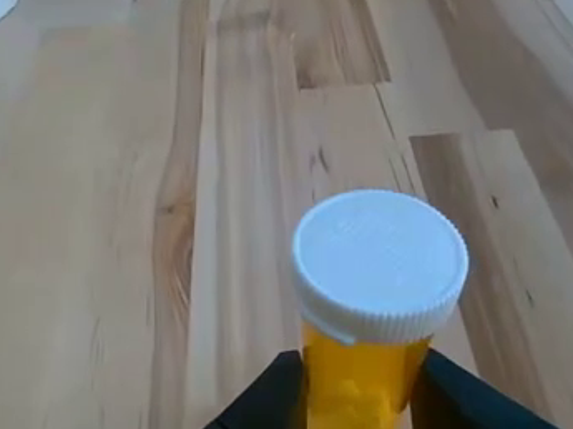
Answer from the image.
(1) Estimate the distance between the camera and the white cap. I need it in centimetres. Roughly is fine. Leave out the unit.
Solution: 8
(2) Does the white cap measure wider than 4 cm across? Return a boolean.
Solution: False
